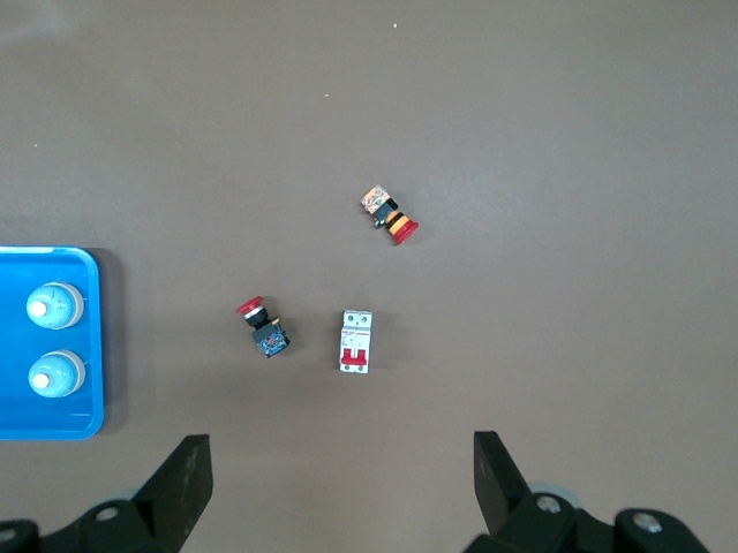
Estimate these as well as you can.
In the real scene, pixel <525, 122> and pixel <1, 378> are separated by 31.8 inches, point to point.
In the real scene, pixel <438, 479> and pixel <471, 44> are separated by 23.5 inches, point to point.
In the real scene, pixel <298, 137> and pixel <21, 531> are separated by 21.9 inches, point to point.
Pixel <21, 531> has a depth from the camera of 3.8 inches.
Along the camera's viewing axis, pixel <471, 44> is 23.0 inches out.
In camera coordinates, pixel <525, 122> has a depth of 23.3 inches.
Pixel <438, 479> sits 24.7 inches from the camera.
